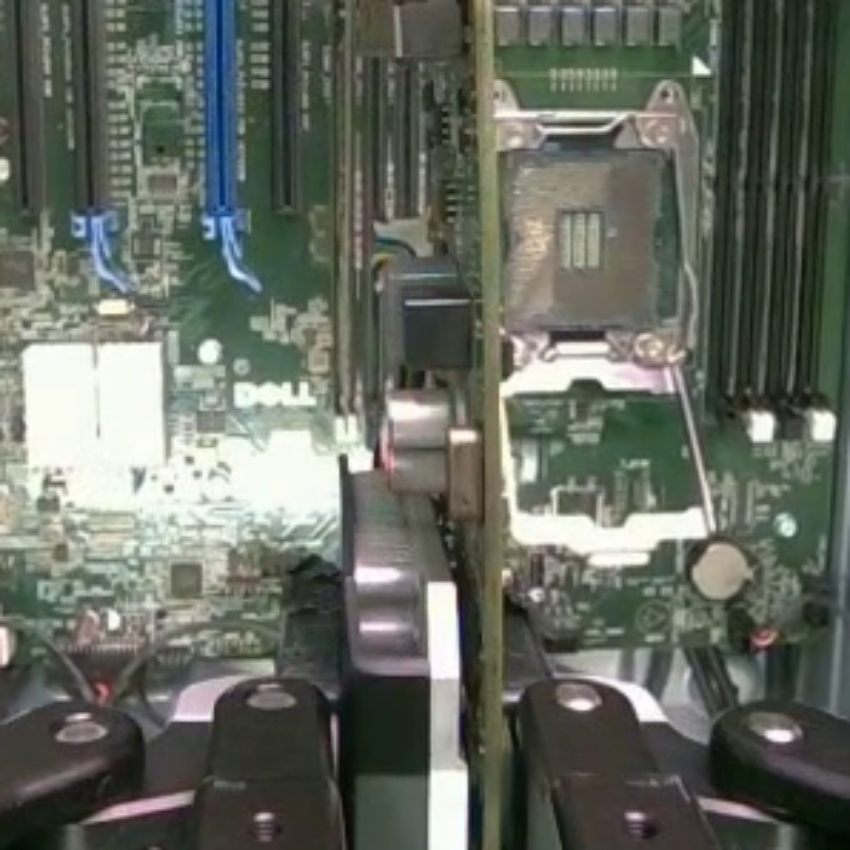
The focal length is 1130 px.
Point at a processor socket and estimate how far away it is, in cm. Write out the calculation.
Pixel: (611, 235)
Opposite edges: (597, 113), (601, 387)
Size in the image = √((601 - 597)² + (387 - 113)²) = 274 px
True size ≈ 8.8 cm
Distance from the camera = focal length × true size / size in the image = 1130 × 8.8 / 274 = 36.3 cm
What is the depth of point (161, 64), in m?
0.352
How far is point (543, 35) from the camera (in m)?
0.353
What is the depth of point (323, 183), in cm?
35.8
